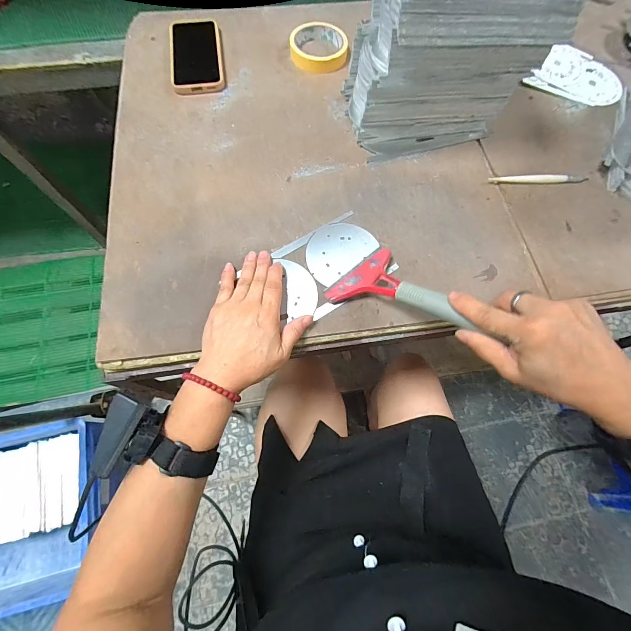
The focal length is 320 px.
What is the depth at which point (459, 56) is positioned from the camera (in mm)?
360

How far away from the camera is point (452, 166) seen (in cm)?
46.3

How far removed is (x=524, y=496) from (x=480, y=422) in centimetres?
24.7

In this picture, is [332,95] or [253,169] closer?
[253,169]

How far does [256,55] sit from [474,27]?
35.0 cm

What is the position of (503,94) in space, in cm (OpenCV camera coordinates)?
(24.7, -29.1, 41.7)

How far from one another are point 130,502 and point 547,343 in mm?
355

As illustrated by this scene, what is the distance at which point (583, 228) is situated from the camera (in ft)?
1.410

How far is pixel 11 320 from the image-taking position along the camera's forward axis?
3.492 ft

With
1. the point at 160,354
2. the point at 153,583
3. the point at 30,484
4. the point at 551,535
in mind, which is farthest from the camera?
the point at 551,535

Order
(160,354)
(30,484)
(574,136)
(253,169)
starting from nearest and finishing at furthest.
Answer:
(160,354) → (253,169) → (574,136) → (30,484)

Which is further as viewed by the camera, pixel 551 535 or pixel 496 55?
pixel 551 535

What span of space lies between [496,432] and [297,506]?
88.1cm

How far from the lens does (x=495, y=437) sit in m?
1.046

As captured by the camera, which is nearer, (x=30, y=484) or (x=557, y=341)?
(x=557, y=341)

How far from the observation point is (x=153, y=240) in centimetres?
39.6

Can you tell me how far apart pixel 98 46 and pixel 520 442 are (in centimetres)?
148.6

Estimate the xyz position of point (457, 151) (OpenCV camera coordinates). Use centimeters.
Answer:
(21.3, -24.6, 47.5)

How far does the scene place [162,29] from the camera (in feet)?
1.745

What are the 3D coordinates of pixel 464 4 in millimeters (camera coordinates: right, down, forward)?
(150, -314, 320)

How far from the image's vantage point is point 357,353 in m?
0.883

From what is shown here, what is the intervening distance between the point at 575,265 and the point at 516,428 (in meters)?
0.837

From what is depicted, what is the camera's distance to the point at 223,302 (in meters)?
0.348
